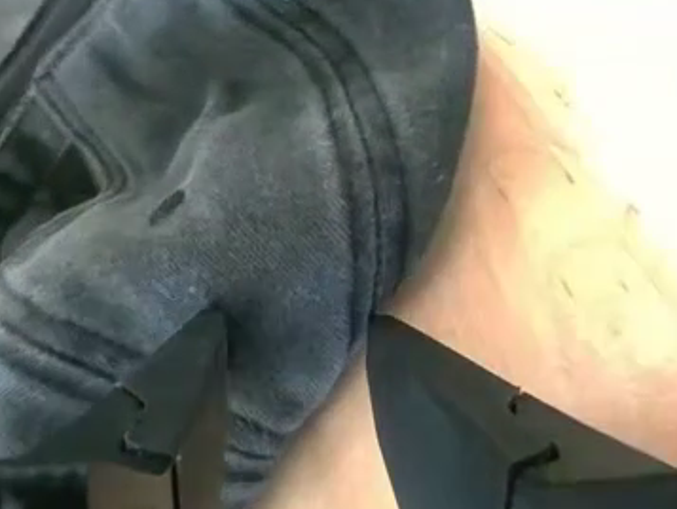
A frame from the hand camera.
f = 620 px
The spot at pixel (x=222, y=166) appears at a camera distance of one hundred eight millimetres.
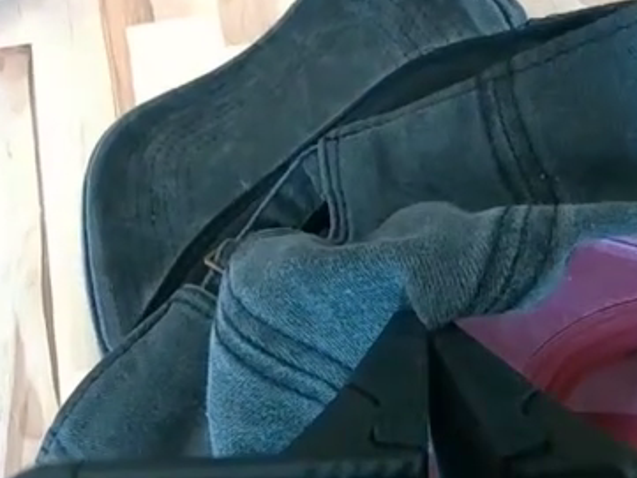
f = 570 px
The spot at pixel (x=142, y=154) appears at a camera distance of two hundred forty-one millimetres.
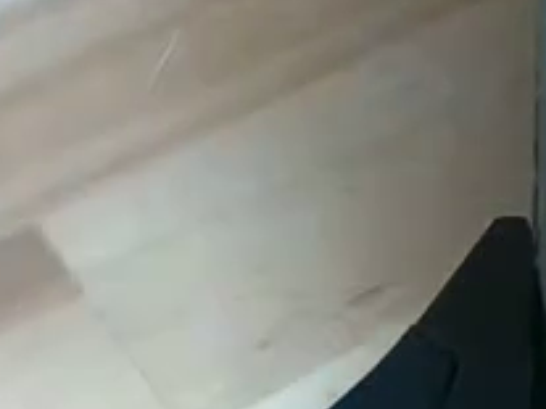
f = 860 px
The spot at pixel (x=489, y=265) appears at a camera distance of eighty-eight millimetres.
